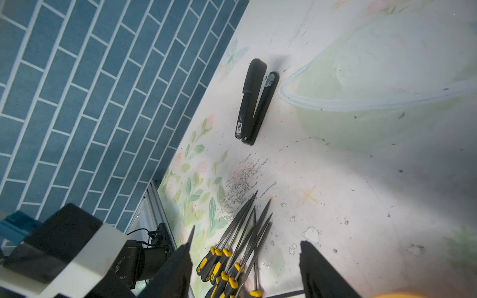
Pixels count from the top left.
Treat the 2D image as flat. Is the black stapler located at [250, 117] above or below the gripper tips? Above.
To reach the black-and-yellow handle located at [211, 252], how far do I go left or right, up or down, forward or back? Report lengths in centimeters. 5.6 centimeters left / 21.5 centimeters down / 14.6 centimeters forward.
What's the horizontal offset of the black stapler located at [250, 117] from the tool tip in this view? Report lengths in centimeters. 1.9 centimeters right.
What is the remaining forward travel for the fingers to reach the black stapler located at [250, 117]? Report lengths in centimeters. Approximately 26.2 centimeters.
